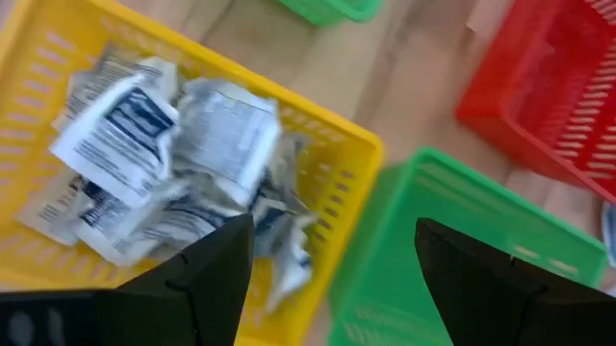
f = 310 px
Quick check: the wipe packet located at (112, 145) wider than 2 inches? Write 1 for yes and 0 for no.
0
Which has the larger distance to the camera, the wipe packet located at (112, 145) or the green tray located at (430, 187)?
the green tray
